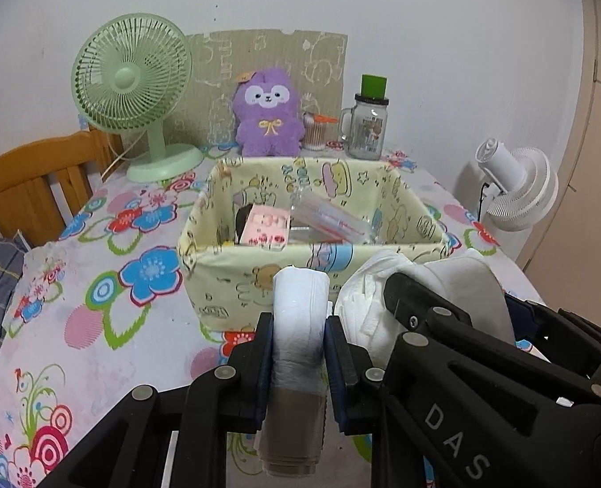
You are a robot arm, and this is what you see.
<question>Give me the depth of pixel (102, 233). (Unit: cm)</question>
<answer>32.9</answer>
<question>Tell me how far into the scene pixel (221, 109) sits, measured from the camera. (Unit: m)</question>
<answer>0.563</answer>
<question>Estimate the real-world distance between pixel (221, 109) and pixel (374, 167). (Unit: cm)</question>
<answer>44.6</answer>
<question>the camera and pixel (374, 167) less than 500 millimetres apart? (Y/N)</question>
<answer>Y</answer>
